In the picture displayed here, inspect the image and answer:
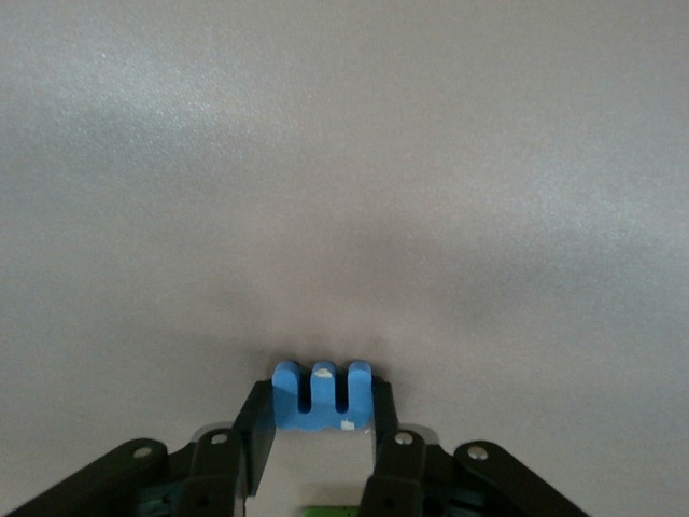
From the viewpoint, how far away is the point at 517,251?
0.482 feet

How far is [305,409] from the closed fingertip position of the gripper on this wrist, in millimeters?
17

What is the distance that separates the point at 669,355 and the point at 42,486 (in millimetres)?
249

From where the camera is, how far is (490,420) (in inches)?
6.22

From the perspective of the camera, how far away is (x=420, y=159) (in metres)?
0.143

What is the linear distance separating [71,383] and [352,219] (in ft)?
0.413

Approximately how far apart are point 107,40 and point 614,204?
0.181m

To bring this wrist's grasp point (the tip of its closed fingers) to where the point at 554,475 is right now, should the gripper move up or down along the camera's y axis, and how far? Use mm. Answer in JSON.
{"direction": "down", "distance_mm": 20}

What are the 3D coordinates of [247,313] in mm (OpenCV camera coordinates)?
(-37, 19, 154)

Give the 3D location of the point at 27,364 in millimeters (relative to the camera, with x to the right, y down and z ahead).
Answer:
(-123, 39, 159)

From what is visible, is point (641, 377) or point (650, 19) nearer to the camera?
point (650, 19)

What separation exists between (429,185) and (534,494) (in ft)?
0.311

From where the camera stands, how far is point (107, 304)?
154 mm

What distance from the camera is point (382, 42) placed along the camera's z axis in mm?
137

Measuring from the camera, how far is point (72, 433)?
164 millimetres

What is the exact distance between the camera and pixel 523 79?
0.137 metres

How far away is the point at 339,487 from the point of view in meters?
0.164

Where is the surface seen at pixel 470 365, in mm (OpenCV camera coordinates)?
(46, 38, 155)

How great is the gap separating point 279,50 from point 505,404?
15.0 cm

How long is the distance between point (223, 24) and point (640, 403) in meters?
0.201

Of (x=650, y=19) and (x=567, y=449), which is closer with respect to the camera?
(x=650, y=19)

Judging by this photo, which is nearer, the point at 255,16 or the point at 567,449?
the point at 255,16

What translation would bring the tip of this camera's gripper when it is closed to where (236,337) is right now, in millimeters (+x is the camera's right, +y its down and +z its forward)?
(-31, -35, -9)

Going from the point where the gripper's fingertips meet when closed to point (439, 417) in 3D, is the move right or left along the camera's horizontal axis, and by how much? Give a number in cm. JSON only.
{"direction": "right", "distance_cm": 4.5}

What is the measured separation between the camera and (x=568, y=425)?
0.158 meters
